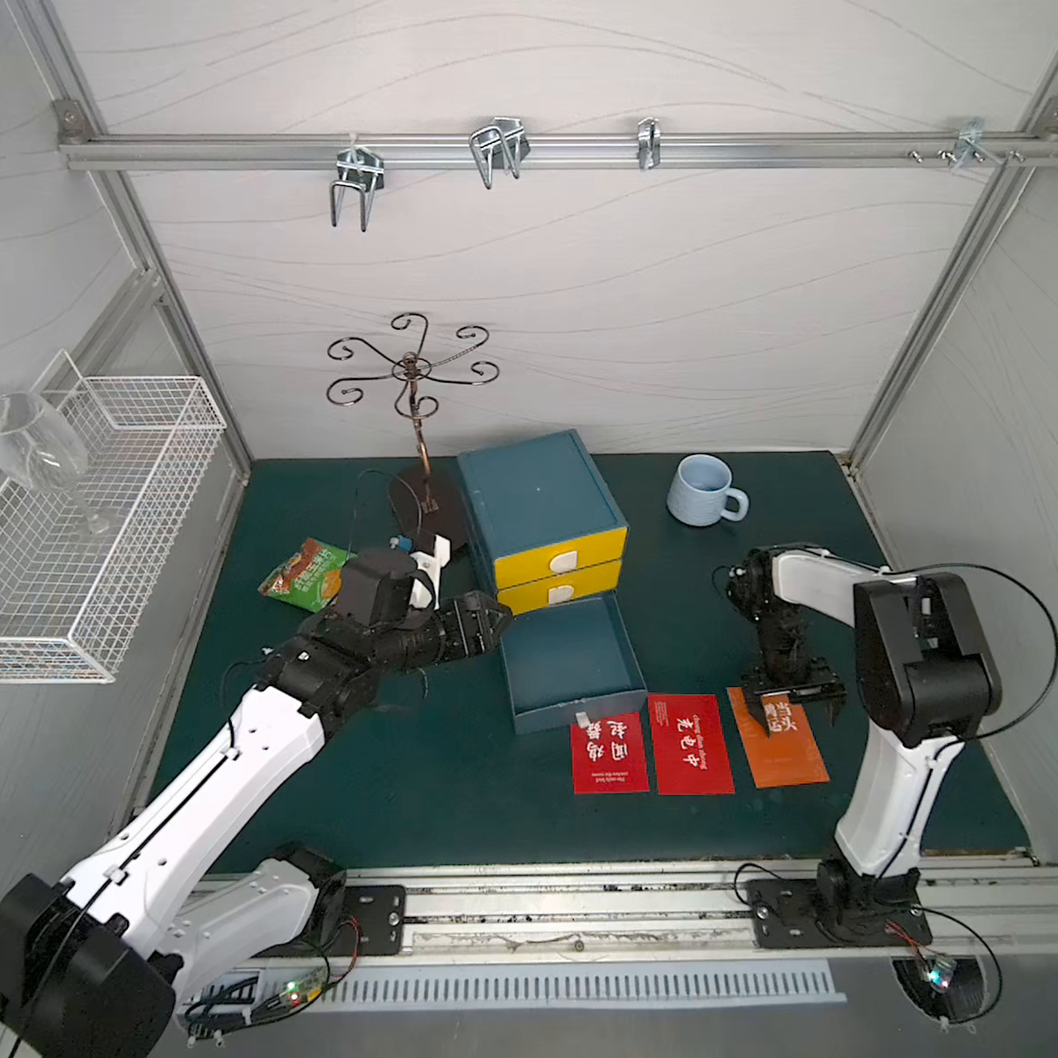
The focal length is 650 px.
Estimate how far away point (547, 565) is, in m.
0.848
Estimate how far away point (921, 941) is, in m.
0.738
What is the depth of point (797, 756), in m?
0.882
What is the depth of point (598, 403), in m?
1.196
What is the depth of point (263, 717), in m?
0.506
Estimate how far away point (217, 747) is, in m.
0.480
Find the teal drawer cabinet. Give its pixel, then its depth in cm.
(547, 527), 85.1 cm
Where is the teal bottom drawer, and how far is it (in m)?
(562, 664), 0.958 m
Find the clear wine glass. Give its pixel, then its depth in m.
(50, 453), 0.629 m
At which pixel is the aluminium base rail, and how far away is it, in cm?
(460, 919), 76.2 cm
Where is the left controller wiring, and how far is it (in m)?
(213, 1007), 0.698 m
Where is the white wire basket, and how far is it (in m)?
(64, 577), 0.682 m
